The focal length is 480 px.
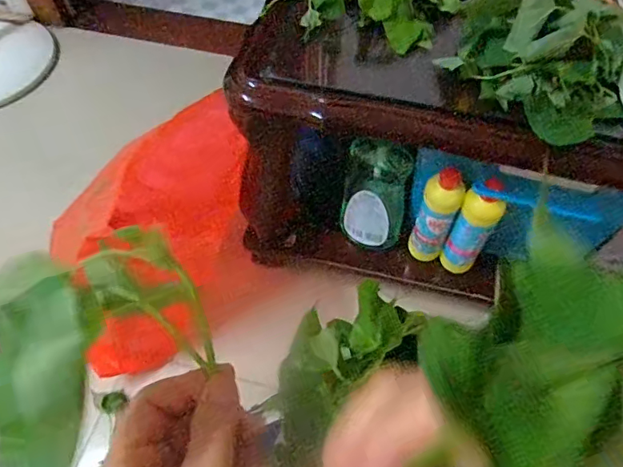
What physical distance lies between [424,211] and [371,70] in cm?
23.9

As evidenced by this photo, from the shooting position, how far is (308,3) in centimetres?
60.6

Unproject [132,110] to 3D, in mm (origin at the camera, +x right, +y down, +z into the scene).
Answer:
(-573, -400, 1542)

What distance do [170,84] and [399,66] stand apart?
1.16 meters

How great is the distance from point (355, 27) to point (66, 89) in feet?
3.81

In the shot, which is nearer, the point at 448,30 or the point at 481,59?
the point at 481,59

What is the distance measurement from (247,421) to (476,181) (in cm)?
50.2

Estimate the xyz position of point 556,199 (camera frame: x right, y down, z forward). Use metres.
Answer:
(0.325, -0.047, 0.614)

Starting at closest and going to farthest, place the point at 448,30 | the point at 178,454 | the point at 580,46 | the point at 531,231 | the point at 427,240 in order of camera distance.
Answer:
the point at 178,454 < the point at 580,46 < the point at 448,30 < the point at 531,231 < the point at 427,240

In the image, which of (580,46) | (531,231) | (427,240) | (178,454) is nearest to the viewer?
(178,454)

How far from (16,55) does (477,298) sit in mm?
1365

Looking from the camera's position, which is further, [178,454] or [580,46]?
[580,46]

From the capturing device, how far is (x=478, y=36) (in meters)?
0.56

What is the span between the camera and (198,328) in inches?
10.36

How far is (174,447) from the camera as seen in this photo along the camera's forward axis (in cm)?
24.0

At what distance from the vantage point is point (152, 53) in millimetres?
1517

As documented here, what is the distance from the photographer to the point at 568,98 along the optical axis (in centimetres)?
52.0

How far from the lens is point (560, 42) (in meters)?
0.49

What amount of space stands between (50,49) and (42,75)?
80 millimetres

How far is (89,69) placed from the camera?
1.46 meters

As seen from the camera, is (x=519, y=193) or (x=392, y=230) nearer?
(x=519, y=193)

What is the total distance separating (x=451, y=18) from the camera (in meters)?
0.60

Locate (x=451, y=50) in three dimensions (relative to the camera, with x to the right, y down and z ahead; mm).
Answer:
(179, -234, 580)
